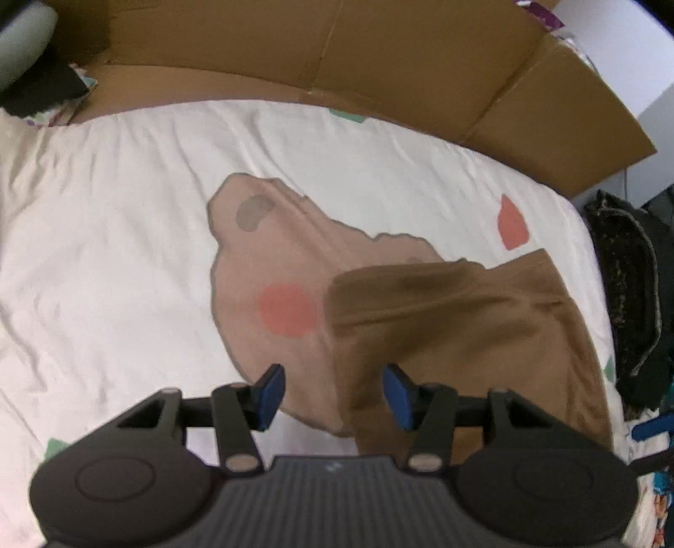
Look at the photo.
Query: From the camera's point of view, which is nearer: pixel (533, 337) or the bedsheet seen at (105, 253)?
(1) the bedsheet seen at (105, 253) (2) pixel (533, 337)
Result: (1) the bedsheet seen at (105, 253)
Query: From the camera's point of view, is pixel (197, 436) or pixel (517, 206) farther away?
(1) pixel (517, 206) (2) pixel (197, 436)
Result: (1) pixel (517, 206)
Query: camera to the cardboard sheet seen at (337, 55) distance pls
(1) 2.6 cm (2) 5.5 cm (3) 26.1 cm (4) 12.0 cm
Result: (3) 26.1 cm
Query: How far away from the viewer does pixel (370, 498) sit?
(1) 7.3 cm (2) 4.9 cm
Result: (2) 4.9 cm
Query: Answer this for the image: pixel (233, 422) closer to the camera than pixel (391, 169)?
(1) No (2) Yes
Result: (2) Yes
Query: What's the depth of pixel (433, 252) in this frame?
(1) 11.2 cm (2) 5.2 cm (3) 24.0 cm (4) 2.4 cm
Result: (3) 24.0 cm
Query: Roughly how far is the bedsheet seen at (105, 253) from the cardboard sheet seen at (337, 55) in the actual scene?
(1) 14.9 cm (2) 29.2 cm
Result: (2) 29.2 cm
